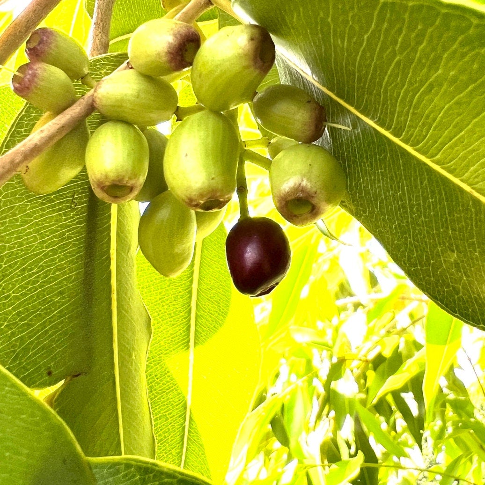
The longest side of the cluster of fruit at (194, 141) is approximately 2.7 in.
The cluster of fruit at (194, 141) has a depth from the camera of 10.6 in.
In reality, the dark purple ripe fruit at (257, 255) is 0.5 in wide.
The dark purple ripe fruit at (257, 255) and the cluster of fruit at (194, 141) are 1.3 in apart.
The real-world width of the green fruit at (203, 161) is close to 0.6 in.
